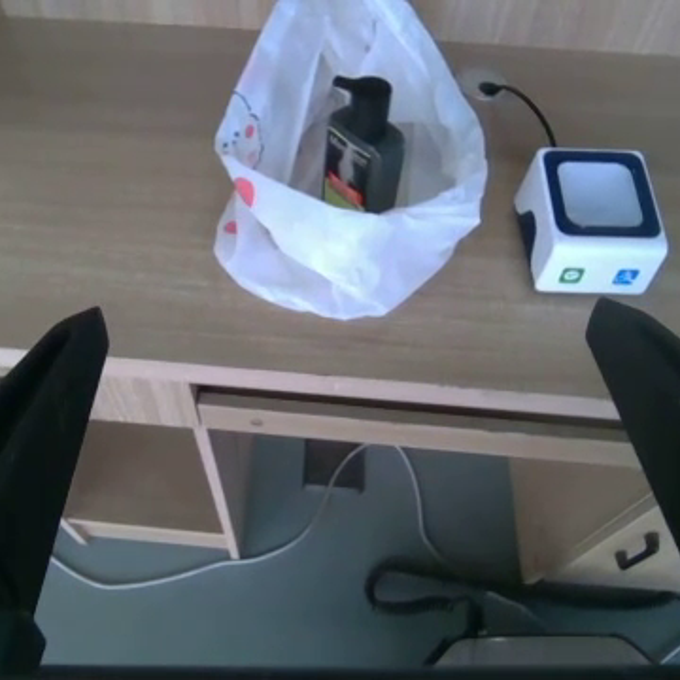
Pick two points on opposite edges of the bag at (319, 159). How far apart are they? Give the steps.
Physical size ≈ 20.7 cm
Edge pixels: (221, 159), (486, 159)
Apparent size = 486 - 221 = 265 px
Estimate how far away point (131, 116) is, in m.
0.634
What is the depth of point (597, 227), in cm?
47.5
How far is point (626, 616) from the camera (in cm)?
100.1
